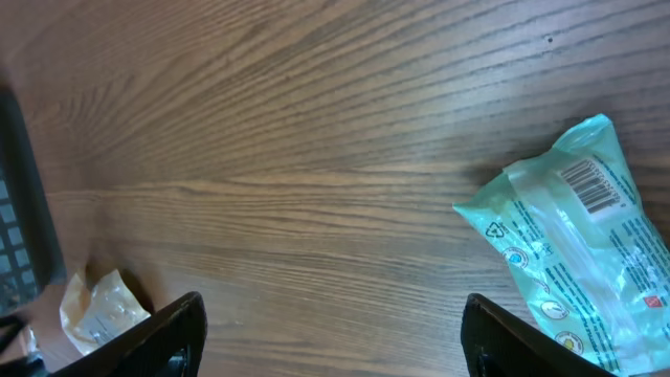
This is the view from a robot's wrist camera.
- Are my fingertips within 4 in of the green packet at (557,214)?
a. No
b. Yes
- a
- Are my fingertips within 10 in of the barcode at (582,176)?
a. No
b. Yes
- b
